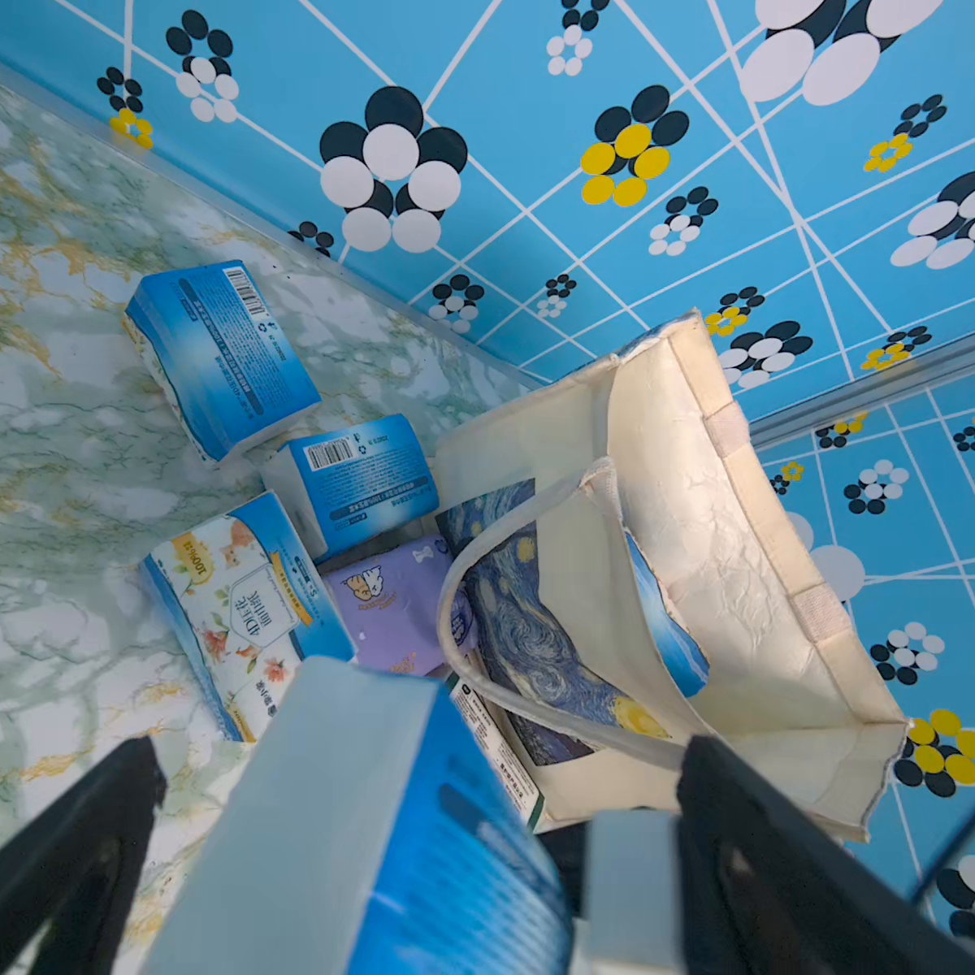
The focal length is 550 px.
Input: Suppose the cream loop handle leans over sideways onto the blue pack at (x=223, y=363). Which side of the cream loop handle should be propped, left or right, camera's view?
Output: left
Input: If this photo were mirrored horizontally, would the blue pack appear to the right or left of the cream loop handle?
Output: right
